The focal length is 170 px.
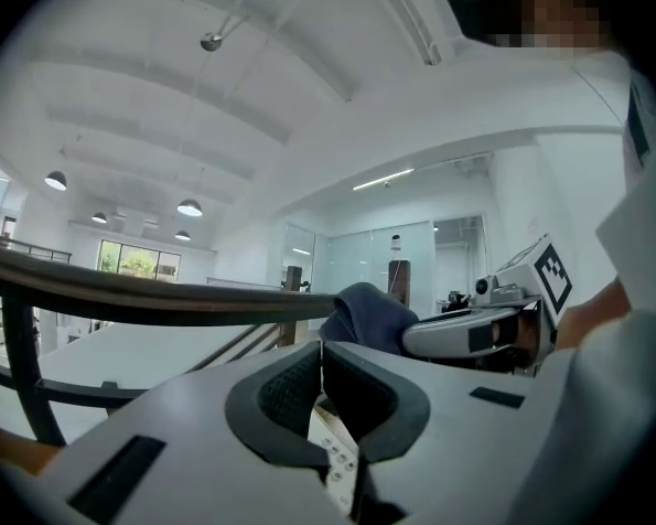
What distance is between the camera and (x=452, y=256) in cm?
609.7

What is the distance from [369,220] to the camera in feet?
14.457

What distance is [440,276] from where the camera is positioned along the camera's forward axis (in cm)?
631.5

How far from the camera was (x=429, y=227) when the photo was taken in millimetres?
3426

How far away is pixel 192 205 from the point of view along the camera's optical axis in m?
3.099

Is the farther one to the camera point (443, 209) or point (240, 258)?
point (240, 258)

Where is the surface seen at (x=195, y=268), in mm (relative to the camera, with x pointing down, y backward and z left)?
(264, -6154, 5851)

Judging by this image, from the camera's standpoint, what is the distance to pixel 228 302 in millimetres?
297

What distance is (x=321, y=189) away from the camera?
7.576 ft

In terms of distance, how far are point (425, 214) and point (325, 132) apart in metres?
2.760

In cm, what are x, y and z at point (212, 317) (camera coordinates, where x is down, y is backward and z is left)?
(10.7, -27.4, 22.5)

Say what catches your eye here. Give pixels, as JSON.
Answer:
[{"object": "telephone", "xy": [340, 463]}]

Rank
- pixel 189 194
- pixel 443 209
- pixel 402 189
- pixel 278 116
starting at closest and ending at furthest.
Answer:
pixel 278 116, pixel 443 209, pixel 402 189, pixel 189 194

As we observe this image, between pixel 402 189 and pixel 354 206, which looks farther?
pixel 354 206

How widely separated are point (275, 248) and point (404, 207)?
3.283m

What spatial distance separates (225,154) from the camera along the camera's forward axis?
3.464m

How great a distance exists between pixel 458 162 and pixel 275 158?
174.59 inches

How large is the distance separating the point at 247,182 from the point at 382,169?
441.7 centimetres
